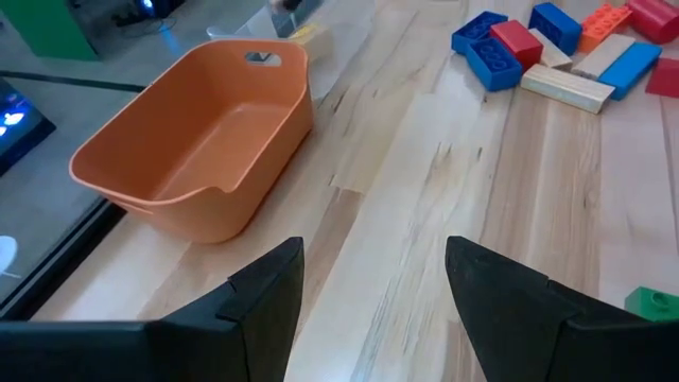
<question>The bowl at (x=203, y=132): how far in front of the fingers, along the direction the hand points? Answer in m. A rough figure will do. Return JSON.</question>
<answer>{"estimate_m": 0.29}</answer>
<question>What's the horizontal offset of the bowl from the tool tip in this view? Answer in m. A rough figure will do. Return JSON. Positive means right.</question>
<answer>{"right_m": -0.17}</answer>
